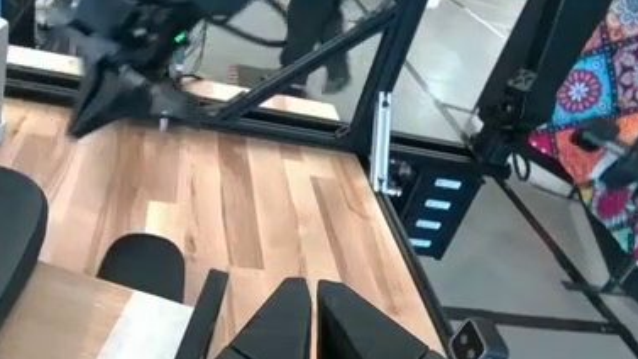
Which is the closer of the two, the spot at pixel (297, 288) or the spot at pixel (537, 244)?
the spot at pixel (297, 288)
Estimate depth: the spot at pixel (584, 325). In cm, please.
213.1 centimeters
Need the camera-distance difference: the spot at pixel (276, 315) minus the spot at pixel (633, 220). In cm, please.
-227.1 centimeters
